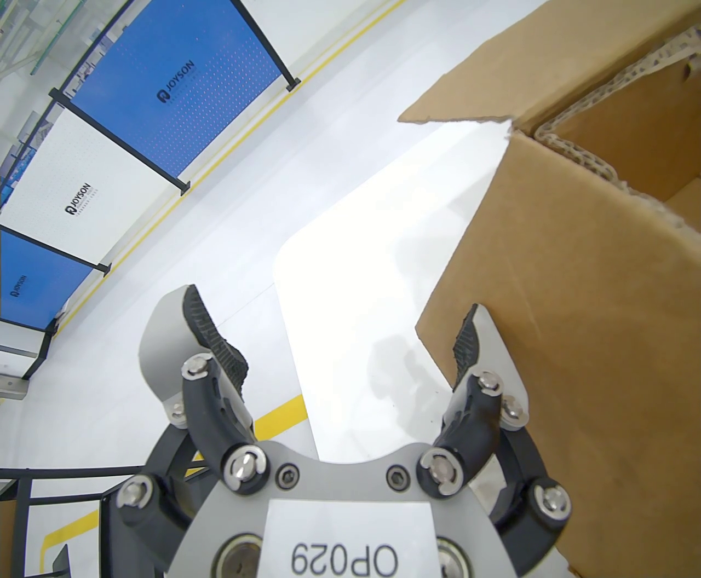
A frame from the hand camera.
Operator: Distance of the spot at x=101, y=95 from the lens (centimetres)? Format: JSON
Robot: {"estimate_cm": 183.6}
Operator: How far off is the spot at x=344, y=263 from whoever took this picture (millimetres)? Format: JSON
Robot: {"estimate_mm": 337}
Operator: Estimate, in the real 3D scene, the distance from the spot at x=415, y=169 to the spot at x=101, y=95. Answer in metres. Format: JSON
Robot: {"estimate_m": 2.814}
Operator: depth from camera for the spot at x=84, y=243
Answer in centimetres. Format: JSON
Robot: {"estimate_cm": 260.2}
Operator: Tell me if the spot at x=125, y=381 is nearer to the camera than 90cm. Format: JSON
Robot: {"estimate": false}
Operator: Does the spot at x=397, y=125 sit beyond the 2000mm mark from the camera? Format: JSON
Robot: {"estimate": false}
